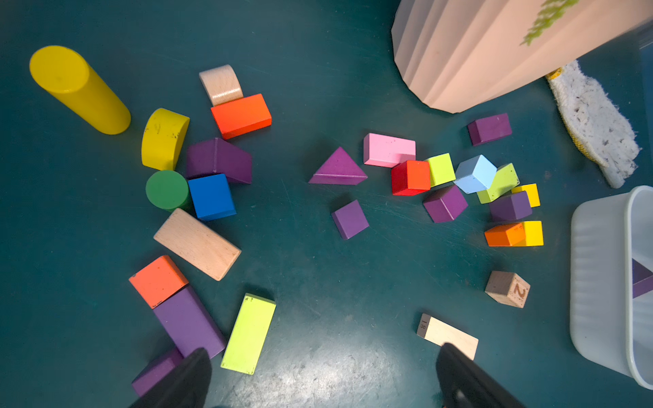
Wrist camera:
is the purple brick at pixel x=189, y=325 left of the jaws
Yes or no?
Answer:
Yes
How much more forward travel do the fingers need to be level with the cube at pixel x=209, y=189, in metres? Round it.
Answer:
Approx. 0.12 metres
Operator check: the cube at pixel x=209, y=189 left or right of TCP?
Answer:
Left
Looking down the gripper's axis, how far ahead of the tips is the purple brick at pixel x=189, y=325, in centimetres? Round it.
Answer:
Approx. 7 centimetres
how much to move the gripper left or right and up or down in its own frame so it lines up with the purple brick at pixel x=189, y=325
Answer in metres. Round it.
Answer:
Left 0.11 metres and down 0.07 metres
